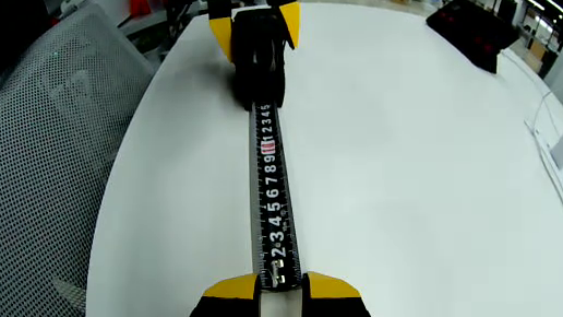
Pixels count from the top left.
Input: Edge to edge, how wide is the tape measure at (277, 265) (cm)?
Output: 2.6cm
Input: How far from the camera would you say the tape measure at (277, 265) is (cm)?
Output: 12.3cm
